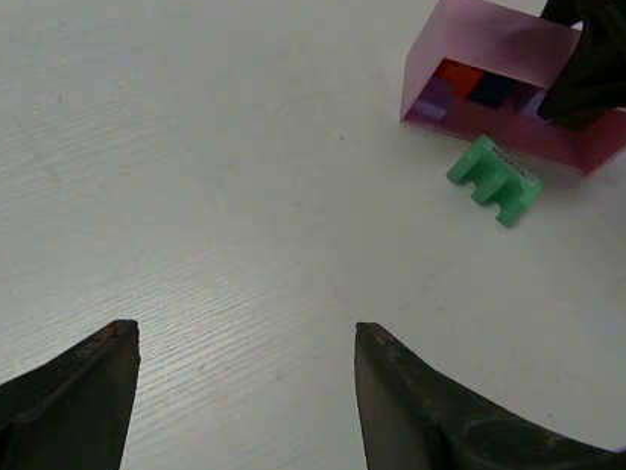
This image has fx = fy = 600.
From the lens, point (x=76, y=111) is about 40 cm away.
The distance from the camera to point (x=155, y=416) comes out to 33 cm.
In the comparison between point (x=584, y=203) and point (x=169, y=224), the closer to the camera is point (x=169, y=224).
The straight-line distance between point (x=584, y=203) and point (x=55, y=152) is 41 cm.
The depth of point (x=79, y=88) is 41 cm.
Along the camera's viewing axis, point (x=499, y=291) is 44 cm out.
Taking depth into account, point (x=155, y=416) and point (x=499, y=291) are 26 cm apart.
